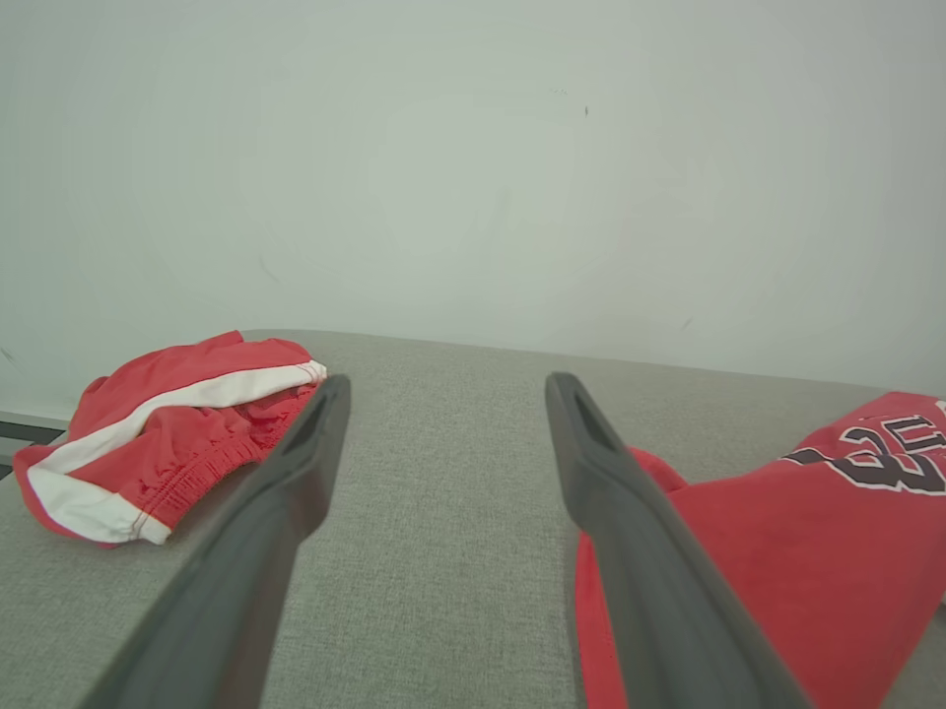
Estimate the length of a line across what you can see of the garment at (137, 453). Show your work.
Physical span ≈ 21.2 cm
Opposite edges: (48, 528), (275, 339)
Apparent span = √((275 - 48)² + (528 - 339)²) = 295 px
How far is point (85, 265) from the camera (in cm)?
67.7
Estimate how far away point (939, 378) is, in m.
0.641
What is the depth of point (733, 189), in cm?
57.3
